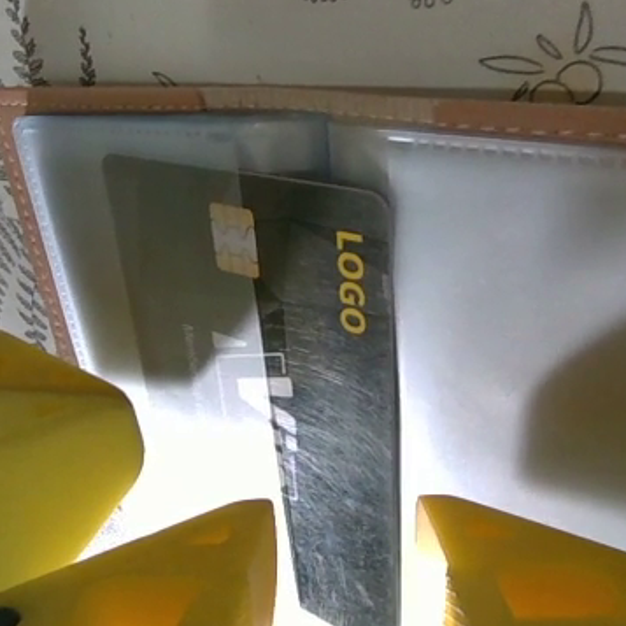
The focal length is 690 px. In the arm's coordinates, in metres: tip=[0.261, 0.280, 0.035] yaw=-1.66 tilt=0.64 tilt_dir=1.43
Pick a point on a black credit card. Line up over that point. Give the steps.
Black credit card: pixel (221, 248)
Spot straight below the gripper: (401, 472)
Gap right in the image ≈ -0.032 m
Gap up in the image ≈ 0.030 m
Image right, in the arm's axes = (cos(yaw), sin(yaw)) = (cos(-1.66), sin(-1.66)) = (-0.089, -0.996)
Image up, in the arm's axes = (-sin(yaw), cos(yaw)) = (0.996, -0.089)
Move = gap right * image right + gap up * image up = -0.032 * (-0.089, -0.996) + 0.030 * (0.996, -0.089) = (0.033, 0.029) m
New position = tip + move = (0.261, 0.280) + (0.033, 0.029) = (0.294, 0.309) m
Distance to move = sqrt(0.033^2 + 0.029^2) = 0.044 m
Lined up already (within 0.02 m)? 0.044 >= 0.02, so no
